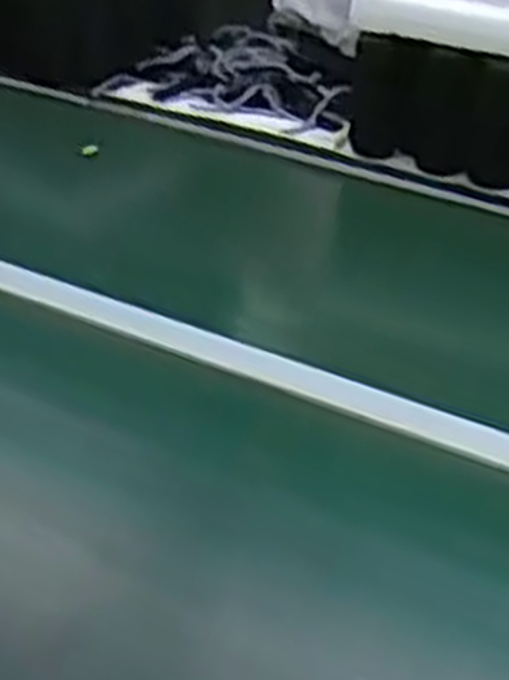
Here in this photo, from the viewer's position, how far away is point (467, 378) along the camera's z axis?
1.847 metres

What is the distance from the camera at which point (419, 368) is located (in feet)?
6.110

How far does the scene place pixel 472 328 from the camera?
181.5 cm

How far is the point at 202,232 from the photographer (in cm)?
179.7

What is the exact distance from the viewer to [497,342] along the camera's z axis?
5.964 ft

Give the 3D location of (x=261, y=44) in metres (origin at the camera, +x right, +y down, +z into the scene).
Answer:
(0.008, -0.437, 1.807)

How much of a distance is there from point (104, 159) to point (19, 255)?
19.9 centimetres

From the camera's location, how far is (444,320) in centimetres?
182.0

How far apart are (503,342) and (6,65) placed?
867mm

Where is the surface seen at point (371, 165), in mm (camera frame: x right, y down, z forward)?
(160, -235, 1635)

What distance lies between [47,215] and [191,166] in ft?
0.736

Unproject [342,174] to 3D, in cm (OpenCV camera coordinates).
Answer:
(12.6, -23.4, 171.7)

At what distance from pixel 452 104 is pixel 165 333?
1.735 ft

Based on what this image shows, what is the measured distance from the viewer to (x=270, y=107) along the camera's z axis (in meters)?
1.721

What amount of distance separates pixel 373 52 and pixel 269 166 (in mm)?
245

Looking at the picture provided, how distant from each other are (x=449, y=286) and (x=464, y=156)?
0.293 metres

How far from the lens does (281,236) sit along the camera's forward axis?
1.799 meters

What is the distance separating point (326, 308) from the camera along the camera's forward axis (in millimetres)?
1850
